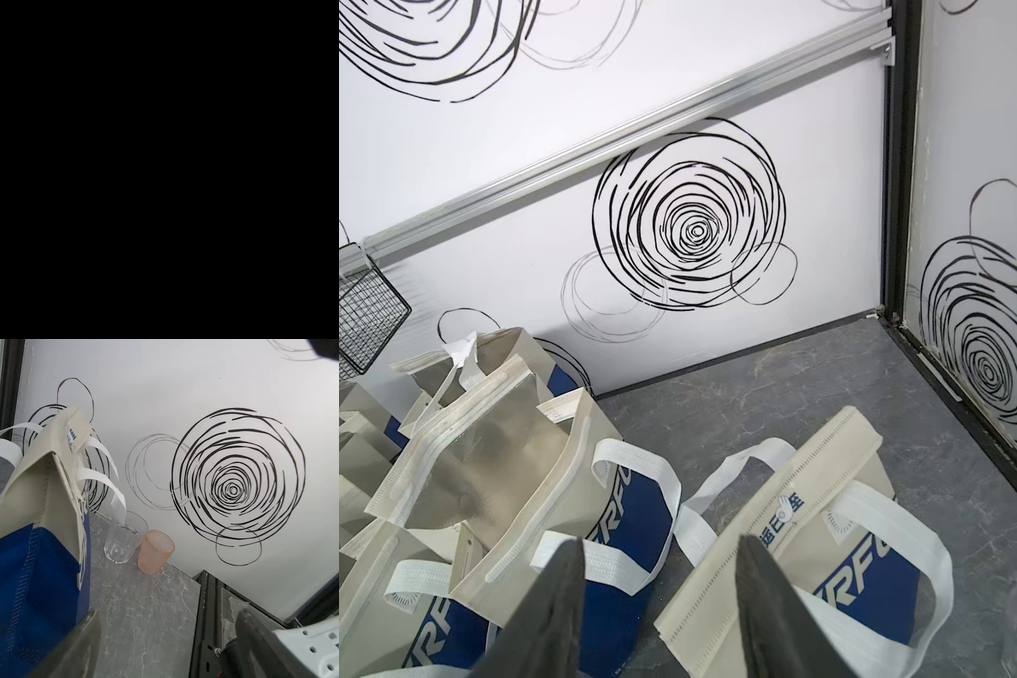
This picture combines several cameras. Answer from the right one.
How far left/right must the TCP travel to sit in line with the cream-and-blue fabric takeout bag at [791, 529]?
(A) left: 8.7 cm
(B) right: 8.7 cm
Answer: (B) right: 8.7 cm
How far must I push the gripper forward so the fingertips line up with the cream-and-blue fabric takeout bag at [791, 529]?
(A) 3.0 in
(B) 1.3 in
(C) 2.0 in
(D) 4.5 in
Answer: (D) 4.5 in
